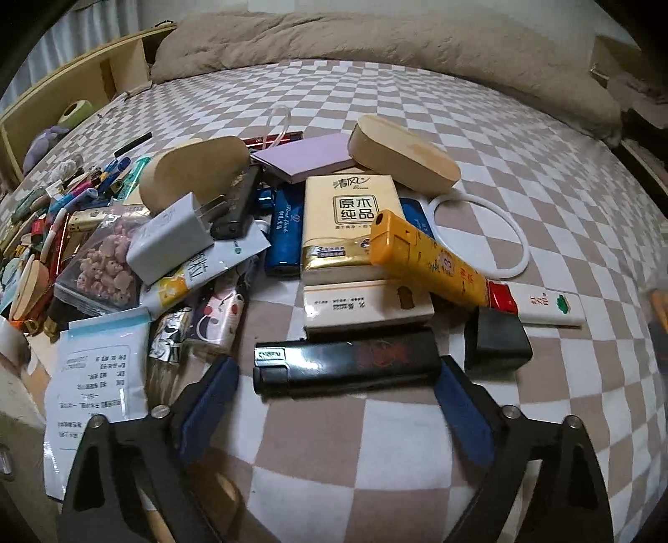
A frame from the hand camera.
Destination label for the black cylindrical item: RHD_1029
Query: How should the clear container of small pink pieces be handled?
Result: Keep it level and grip gently.
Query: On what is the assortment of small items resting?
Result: The items are resting on a checkered cloth.
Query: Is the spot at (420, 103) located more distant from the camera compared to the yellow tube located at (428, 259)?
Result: Yes.
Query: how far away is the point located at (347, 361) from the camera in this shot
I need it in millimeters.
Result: ~103 millimetres.
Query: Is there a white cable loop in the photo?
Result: Yes, there is.
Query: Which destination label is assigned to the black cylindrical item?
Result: The assigned destination label is RHD_1029.
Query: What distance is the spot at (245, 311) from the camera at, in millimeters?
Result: ~125 millimetres.
